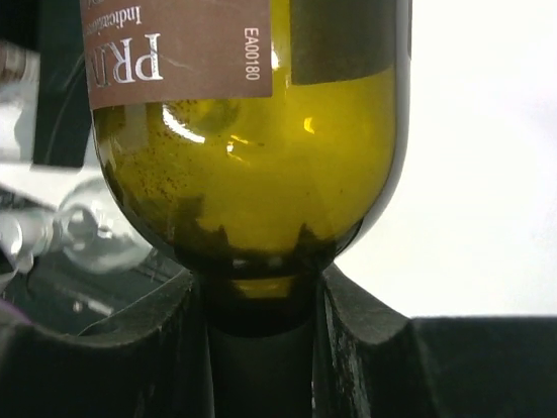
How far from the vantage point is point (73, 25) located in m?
0.159

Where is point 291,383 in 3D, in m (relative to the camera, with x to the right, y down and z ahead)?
(0.004, 0.047, 0.108)

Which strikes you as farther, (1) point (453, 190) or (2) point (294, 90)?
(1) point (453, 190)

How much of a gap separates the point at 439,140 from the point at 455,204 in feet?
0.236

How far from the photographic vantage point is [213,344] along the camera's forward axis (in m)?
0.106

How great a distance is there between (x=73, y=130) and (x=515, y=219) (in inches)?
16.66

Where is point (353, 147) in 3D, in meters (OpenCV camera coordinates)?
(0.016, -0.013, 0.083)

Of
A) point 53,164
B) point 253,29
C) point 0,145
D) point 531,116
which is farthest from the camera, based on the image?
point 531,116

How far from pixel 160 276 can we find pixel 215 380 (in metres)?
0.431

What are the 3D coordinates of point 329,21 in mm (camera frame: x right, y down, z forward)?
(9, -35, 73)

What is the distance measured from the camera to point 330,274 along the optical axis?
0.356 ft

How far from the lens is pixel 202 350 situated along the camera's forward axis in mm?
103

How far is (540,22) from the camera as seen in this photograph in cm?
40.7

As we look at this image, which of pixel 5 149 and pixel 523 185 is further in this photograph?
pixel 523 185

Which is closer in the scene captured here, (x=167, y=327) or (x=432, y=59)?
(x=167, y=327)

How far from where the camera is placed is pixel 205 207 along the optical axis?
8.3cm

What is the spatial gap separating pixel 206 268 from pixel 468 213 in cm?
40.3

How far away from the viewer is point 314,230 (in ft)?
0.286

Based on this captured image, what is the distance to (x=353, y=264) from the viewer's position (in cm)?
45.7

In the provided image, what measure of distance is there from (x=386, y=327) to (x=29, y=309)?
2.021 feet

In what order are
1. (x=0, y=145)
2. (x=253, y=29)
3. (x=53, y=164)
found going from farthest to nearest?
(x=0, y=145) → (x=53, y=164) → (x=253, y=29)

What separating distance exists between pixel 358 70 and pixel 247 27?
0.076 ft

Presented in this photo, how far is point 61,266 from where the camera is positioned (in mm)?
543
